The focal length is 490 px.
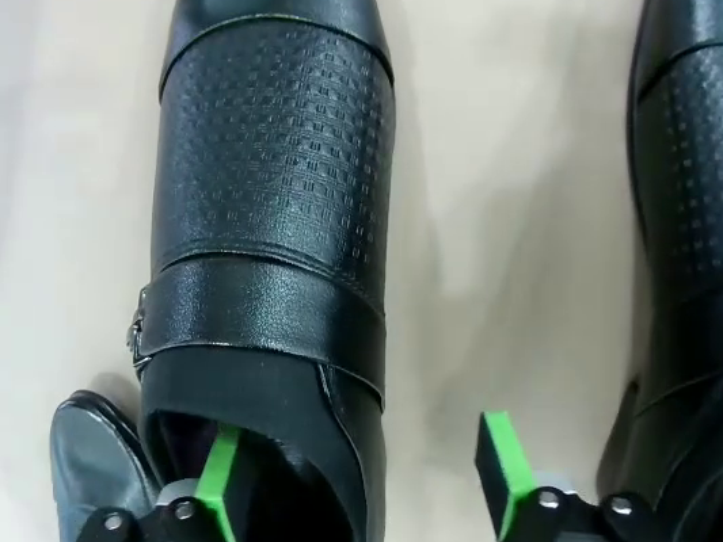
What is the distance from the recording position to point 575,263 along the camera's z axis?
0.581ft

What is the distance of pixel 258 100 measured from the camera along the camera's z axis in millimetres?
128

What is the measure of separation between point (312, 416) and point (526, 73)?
13.8cm

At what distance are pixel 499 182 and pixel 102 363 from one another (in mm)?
208

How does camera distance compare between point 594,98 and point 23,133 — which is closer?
point 594,98

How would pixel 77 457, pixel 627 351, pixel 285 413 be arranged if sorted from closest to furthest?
pixel 285 413, pixel 627 351, pixel 77 457

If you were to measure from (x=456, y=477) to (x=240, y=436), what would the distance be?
138mm

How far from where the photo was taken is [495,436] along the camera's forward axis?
0.384 ft

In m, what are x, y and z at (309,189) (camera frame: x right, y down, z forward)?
(-0.013, -0.021, 0.126)

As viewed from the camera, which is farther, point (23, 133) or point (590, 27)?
point (23, 133)

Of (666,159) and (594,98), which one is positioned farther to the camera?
(594,98)

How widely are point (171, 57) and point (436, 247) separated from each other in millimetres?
117

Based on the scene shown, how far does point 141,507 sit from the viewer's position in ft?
0.693

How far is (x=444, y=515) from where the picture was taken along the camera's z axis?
21.9cm

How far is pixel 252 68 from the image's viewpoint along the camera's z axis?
5.09 inches

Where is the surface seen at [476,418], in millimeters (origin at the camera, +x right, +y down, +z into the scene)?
(50, 63, 201)

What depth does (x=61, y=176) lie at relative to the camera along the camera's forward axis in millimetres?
202

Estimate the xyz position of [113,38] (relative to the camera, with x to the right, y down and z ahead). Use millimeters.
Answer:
(-108, -103, 180)

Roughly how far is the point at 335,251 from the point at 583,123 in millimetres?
109

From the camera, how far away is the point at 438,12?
0.160 metres

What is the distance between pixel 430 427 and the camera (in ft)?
0.675

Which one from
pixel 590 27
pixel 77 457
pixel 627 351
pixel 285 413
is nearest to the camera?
pixel 285 413

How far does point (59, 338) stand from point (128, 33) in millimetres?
160
